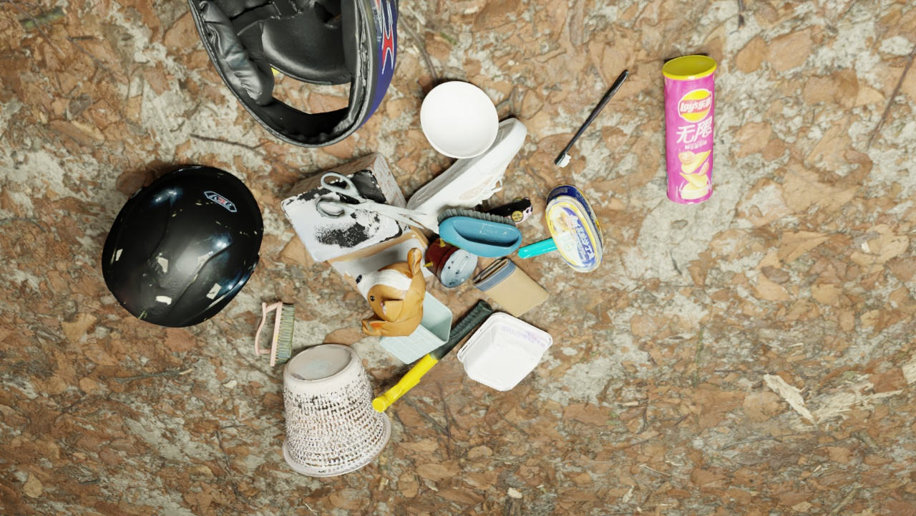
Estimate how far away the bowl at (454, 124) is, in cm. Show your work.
Opposite edges: (420, 119), (498, 120)
Physical size across the line of sight ≈ 11.9 cm
Apparent size = √((498 − 420)² + (120 − 119)²) = 78 px
Focal length ≈ 660 px
Depth = focal length × physical size / apparent size = 660 × 11.9 / 78 = 100.7 cm
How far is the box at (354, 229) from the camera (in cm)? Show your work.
Opposite edges: (297, 182), (356, 289)
Physical size across the line of sight ≈ 20.9 cm
Apparent size = √((356 − 297)² + (289 − 182)²) = 122 px
Depth = focal length × physical size / apparent size = 660 × 20.9 / 122 = 113.1 cm
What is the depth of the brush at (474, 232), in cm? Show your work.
Opposite edges: (438, 224), (521, 243)
Physical size across the line of sight ≈ 13.3 cm
Apparent size = √((521 − 438)² + (243 − 224)²) = 85 px
Depth = focal length × physical size / apparent size = 660 × 13.3 / 85 = 103.3 cm
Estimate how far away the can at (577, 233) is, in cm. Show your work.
Opposite edges: (555, 187), (593, 269)
Physical size across the line of sight ≈ 15.1 cm
Apparent size = √((593 − 555)² + (269 − 187)²) = 90 px
Depth = focal length × physical size / apparent size = 660 × 15.1 / 90 = 110.7 cm
